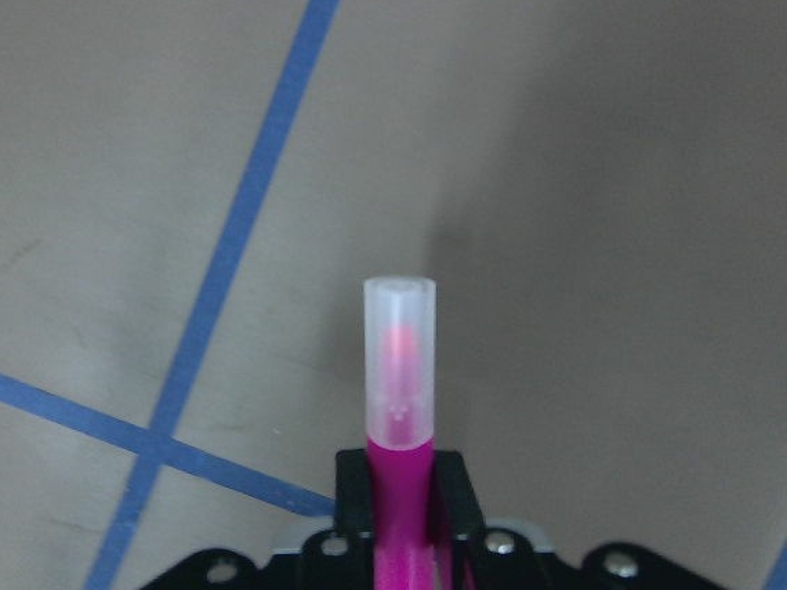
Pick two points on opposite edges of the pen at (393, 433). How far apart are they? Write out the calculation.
Physical size: about 1.5 cm
Endpoints: (367, 433), (432, 433)
Apparent size = 432 - 367 = 65 px
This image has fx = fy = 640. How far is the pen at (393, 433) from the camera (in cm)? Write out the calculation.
Distance from the camera = focal length * physical size / apparent size = 640 * 1.5 / 65 = 14.8 cm
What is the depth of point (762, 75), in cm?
22.3
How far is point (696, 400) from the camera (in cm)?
23.6
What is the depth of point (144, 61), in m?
0.225
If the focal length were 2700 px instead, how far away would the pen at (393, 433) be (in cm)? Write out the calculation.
Distance from the camera = focal length * physical size / apparent size = 2700 * 1.5 / 65 = 62.3 cm
